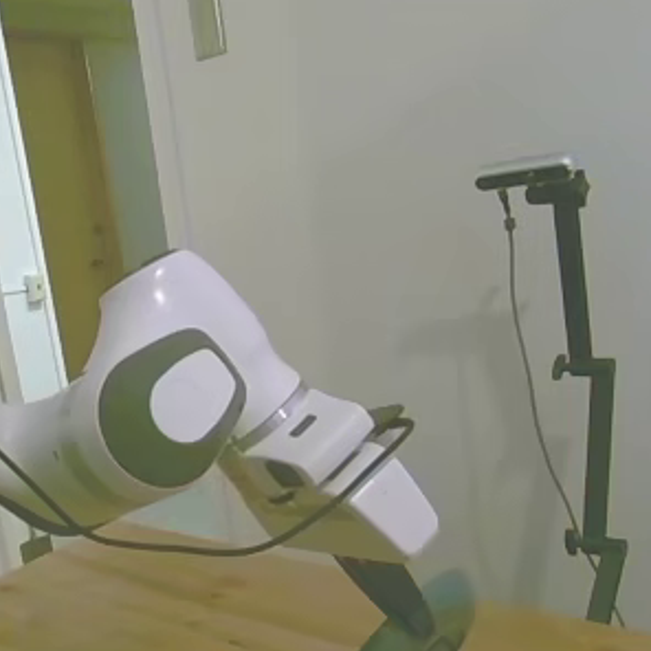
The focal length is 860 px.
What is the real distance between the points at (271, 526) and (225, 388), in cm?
20.5
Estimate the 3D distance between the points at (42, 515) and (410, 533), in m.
0.247
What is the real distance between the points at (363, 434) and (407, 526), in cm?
6.6
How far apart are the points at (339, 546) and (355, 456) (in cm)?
9.3
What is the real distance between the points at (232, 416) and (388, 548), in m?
0.136
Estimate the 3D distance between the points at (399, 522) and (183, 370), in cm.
16.9
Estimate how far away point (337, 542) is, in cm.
62.6
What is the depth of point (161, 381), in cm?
51.3
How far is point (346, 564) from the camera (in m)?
0.666
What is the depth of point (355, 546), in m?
0.607
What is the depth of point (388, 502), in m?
0.553
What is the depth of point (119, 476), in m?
0.513
